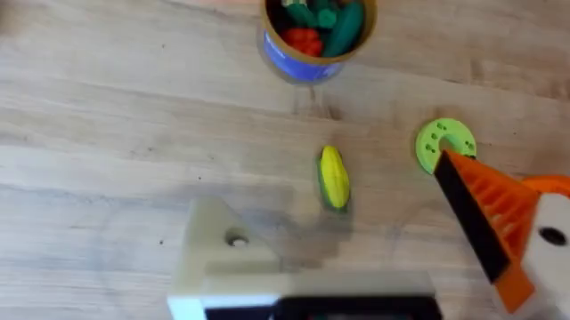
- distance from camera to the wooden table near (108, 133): 40.7 centimetres
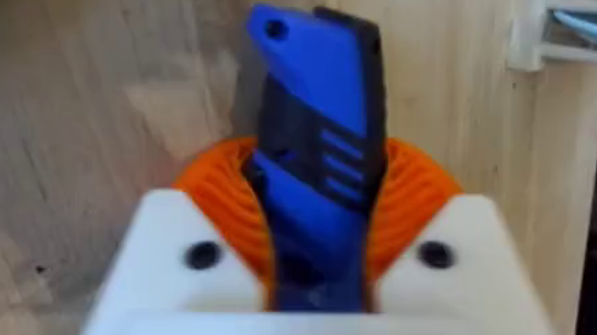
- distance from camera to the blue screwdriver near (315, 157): 17.2 centimetres
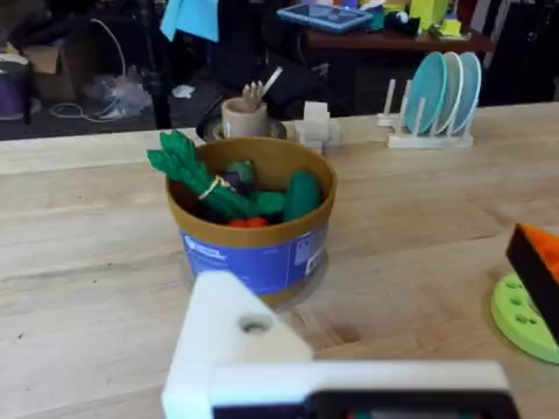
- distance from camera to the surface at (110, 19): 264.3 centimetres
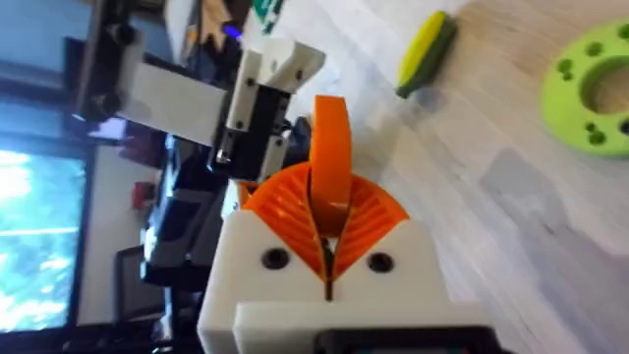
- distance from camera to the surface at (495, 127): 31.5 centimetres
